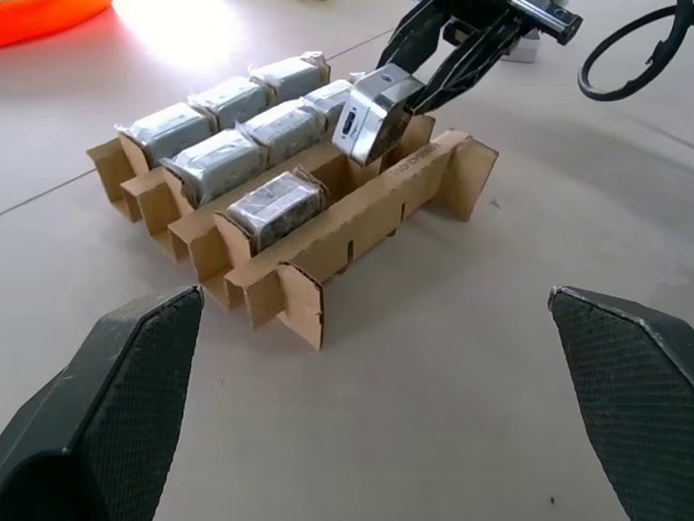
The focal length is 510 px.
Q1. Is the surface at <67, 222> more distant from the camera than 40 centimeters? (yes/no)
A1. No

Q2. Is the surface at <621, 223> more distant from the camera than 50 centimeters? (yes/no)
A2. No

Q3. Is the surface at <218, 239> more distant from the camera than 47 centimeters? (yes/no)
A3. No

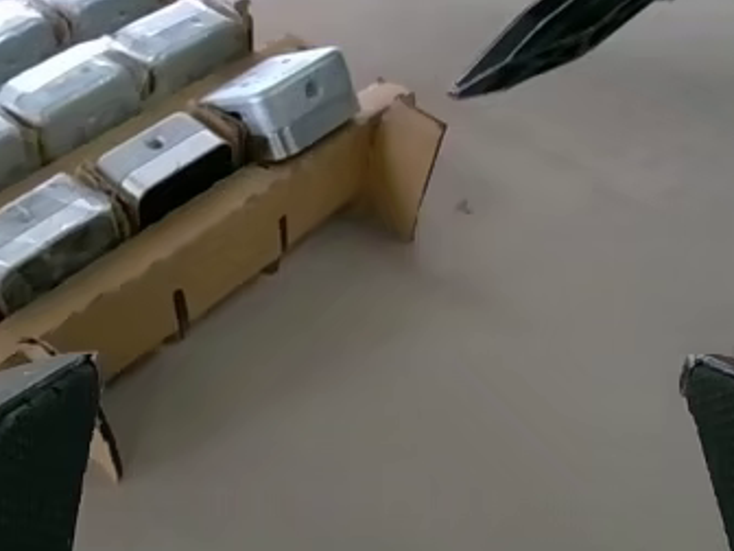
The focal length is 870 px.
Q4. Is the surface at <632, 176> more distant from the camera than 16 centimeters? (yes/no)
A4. Yes

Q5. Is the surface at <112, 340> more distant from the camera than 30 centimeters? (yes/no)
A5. No

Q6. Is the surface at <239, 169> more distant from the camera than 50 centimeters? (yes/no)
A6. No

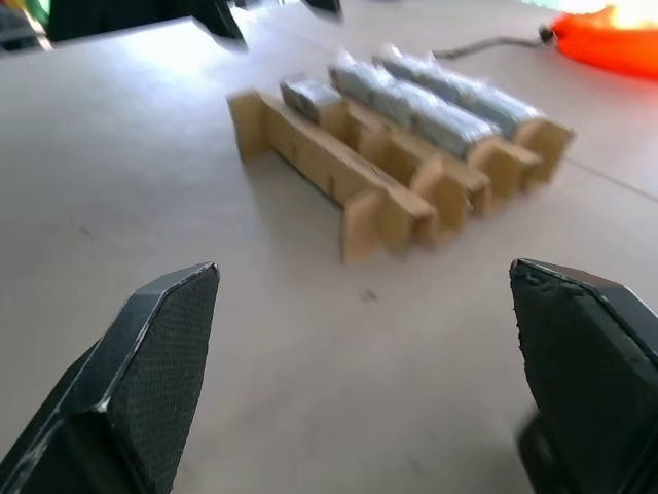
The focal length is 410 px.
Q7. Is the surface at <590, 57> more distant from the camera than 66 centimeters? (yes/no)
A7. No

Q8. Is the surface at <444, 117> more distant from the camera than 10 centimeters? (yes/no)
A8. Yes

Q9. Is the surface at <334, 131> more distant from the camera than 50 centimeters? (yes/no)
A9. No

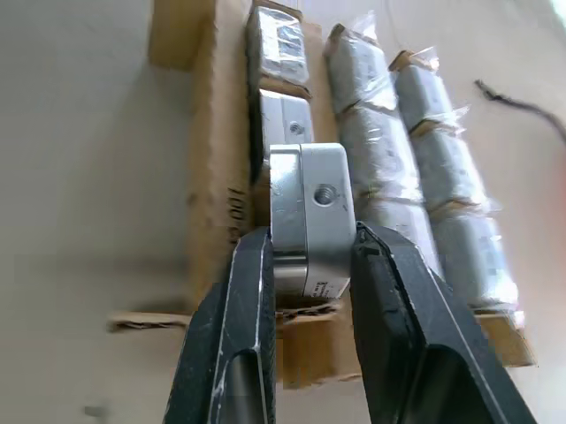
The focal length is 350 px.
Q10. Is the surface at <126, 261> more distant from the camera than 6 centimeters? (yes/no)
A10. Yes

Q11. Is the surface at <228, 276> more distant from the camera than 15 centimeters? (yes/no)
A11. No

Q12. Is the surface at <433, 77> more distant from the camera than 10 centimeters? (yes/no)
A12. Yes

